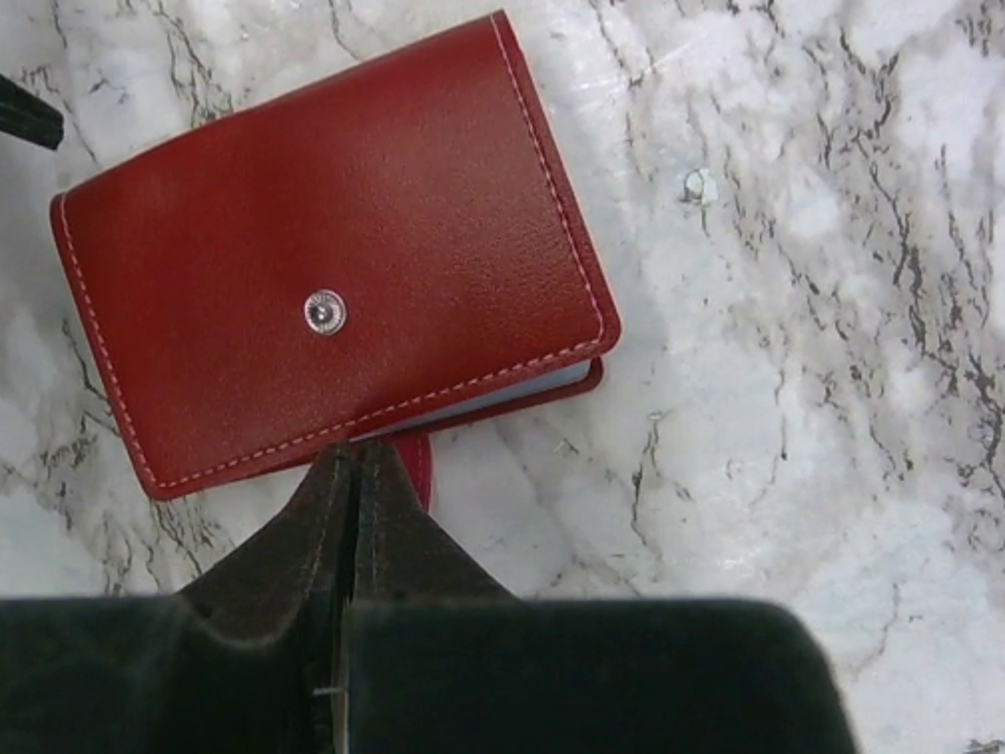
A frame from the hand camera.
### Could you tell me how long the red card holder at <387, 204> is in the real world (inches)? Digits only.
4.0

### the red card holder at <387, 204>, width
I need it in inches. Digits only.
2.7

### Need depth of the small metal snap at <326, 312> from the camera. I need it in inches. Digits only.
6.0

